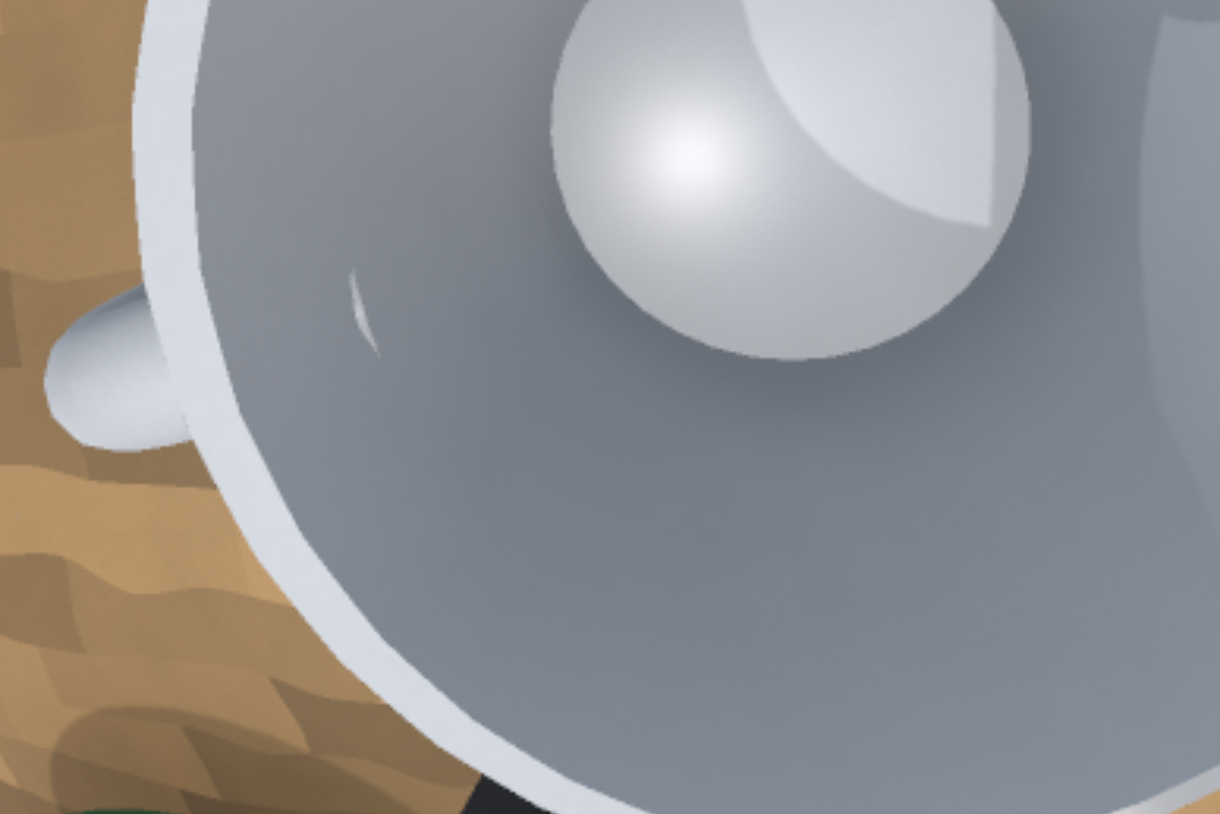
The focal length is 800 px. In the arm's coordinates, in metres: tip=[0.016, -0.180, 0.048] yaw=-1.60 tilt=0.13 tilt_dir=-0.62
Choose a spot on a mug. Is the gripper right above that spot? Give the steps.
Mug: pixel (885, 243)
Where the gripper would land: (731, 512)
Gap right in the image ≈ 0.023 m
Gap up in the image ≈ 0.047 m
Image right, in the arm's axes = (cos(yaw), sin(yaw)) = (cos(-1.60), sin(-1.60)) = (-0.029, -1.000)
Image up, in the arm's axes = (-sin(yaw), cos(yaw)) = (1.000, -0.029)
Move = gap right × image right + gap up × image up = 0.023 × (-0.029, -1.000) + 0.047 × (1.000, -0.029) = (0.046, -0.024) m
Target = tip + move = (0.016, -0.180) + (0.046, -0.024) = (0.062, -0.204) m
Length of the move = √(0.046² + (-0.024)²) = 0.052 m
Lined up (within 0.02 m)? 0.052 ≥ 0.02, so no
